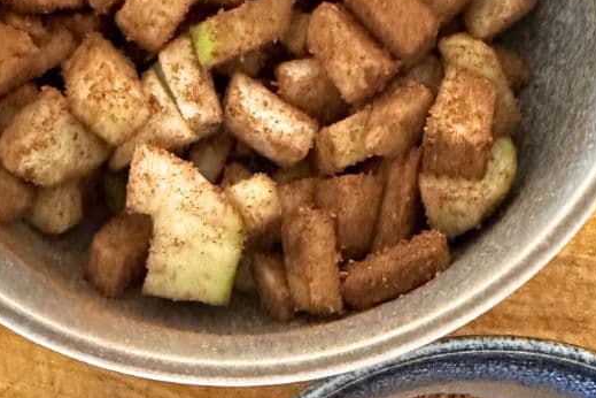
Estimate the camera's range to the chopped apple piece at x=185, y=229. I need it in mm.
It's about 339 millimetres away.
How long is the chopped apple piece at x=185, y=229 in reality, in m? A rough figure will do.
Roughly 0.03 metres.
